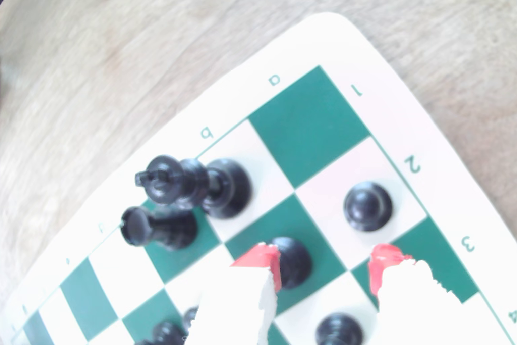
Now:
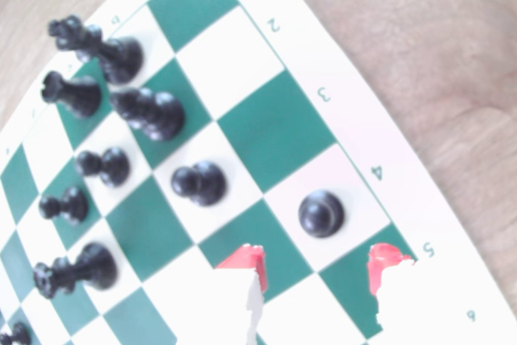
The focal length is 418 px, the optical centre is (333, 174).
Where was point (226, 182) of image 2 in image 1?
[364, 335]
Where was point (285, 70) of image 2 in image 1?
[428, 219]
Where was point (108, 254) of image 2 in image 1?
out of view
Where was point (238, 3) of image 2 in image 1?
[367, 135]
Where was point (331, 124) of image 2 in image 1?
[474, 275]
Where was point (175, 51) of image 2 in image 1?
[294, 189]
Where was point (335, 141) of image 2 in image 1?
[478, 292]
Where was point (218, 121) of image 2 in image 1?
[354, 274]
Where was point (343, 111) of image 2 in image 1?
[486, 262]
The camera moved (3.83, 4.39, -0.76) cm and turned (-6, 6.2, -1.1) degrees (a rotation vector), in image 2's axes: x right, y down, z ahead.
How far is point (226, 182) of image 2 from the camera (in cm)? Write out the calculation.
In image 1: (364, 335)
Lens distortion: too large to triangulate
Estimated depth ≈ 16.6 cm
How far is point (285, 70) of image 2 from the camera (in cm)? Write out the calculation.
In image 1: (428, 219)
Lens distortion: small
Corrected for the turn = (428, 219) rotated by (6, -6.2, 1.1) degrees = (381, 176)
Parallax in y = 176 - 70 = 106 px
Pixels from centre = 176 - 174 = 2 px
Depth = (focal length × move down - pixels from centre × move ahead) / parallax = (418 × 4.39 - 2 × (-0.76)) / 106 = (1835.02 - (-1.52)) / 106 = 1836.54 / 106 = 17.3 cm
